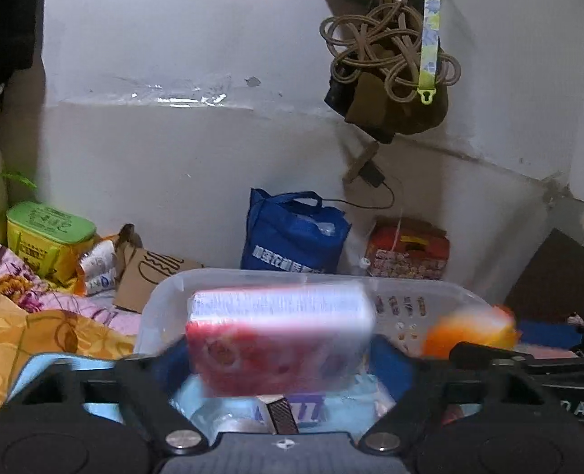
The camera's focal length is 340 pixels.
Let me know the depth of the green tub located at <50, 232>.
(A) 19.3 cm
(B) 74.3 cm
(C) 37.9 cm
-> B
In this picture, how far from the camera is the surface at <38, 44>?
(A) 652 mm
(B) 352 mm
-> A
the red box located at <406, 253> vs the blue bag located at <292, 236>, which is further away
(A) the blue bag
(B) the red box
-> B
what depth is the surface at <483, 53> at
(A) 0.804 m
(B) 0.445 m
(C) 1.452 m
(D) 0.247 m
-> A
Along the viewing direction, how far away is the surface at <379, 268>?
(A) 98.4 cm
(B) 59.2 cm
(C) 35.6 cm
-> A
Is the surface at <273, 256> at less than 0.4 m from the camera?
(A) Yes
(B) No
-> B
